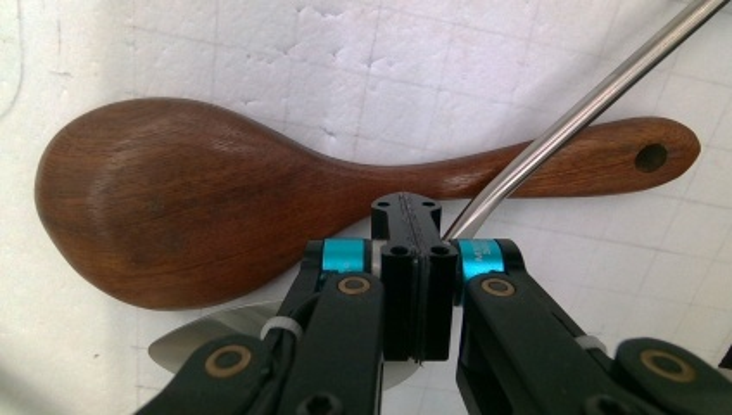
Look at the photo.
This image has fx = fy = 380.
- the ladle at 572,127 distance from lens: 11.7 cm
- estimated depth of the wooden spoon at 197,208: 11.6 cm
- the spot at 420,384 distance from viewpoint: 16.1 cm
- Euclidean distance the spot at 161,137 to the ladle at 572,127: 12.5 cm
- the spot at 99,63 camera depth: 11.4 cm
